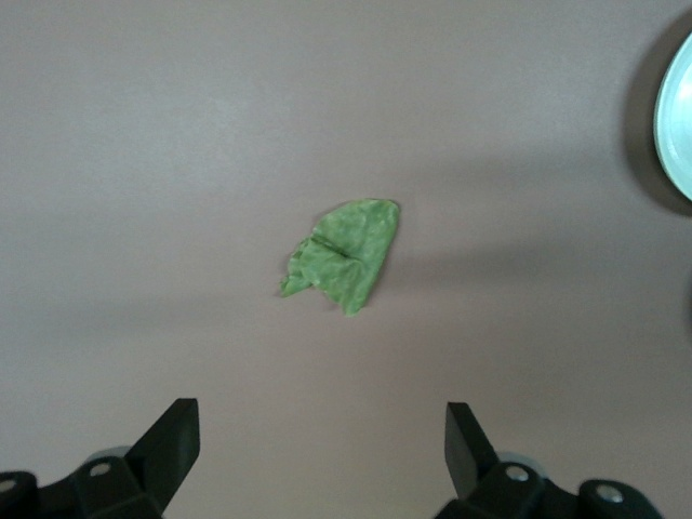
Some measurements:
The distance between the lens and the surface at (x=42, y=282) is 43.4 cm.
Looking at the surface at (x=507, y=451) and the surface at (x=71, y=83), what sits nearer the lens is the surface at (x=71, y=83).
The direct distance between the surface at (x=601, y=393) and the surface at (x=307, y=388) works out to 32.4 cm.
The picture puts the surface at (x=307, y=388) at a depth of 46.1 cm.
